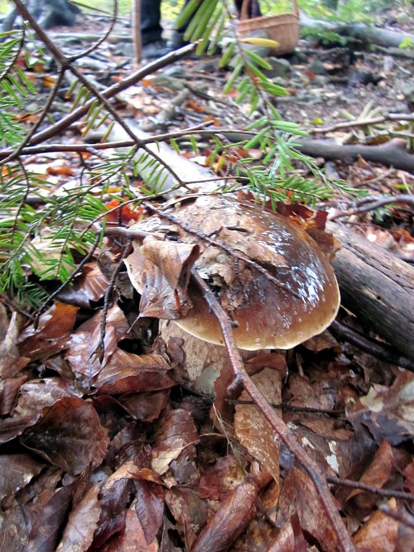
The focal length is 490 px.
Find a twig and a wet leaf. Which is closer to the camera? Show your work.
Twig: pixel (220, 246), depth ≈ 31.2 cm
Wet leaf: pixel (258, 425), depth ≈ 35.6 cm
Comparison: 31.2 < 35.6
Closer to the camera: twig
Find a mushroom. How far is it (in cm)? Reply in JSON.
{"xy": [248, 273], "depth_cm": 33.6}
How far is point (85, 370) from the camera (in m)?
0.39
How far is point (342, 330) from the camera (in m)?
0.42
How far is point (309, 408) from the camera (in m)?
0.39
